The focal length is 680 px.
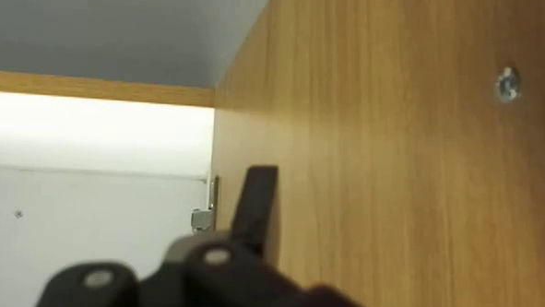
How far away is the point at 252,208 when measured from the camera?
13.4 cm

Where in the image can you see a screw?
(507,83)

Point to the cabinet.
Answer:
[29, 297]

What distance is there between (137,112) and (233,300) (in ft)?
1.701

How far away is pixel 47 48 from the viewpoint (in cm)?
91.8

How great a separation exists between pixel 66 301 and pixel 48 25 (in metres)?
0.883

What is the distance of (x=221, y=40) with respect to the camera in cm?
95.9

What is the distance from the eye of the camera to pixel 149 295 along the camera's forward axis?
0.383 ft

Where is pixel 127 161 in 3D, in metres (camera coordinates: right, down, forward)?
(-0.164, 0.008, 0.791)

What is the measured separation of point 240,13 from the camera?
0.973m

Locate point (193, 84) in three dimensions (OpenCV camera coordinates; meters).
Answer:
(-0.108, -0.096, 0.937)

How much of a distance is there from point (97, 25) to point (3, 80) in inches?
15.24

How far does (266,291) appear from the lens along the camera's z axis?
0.351 ft

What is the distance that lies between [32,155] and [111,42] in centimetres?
22.7

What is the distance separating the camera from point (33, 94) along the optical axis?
0.567m

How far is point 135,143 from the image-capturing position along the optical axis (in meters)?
0.708

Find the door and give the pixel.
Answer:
(453, 3)
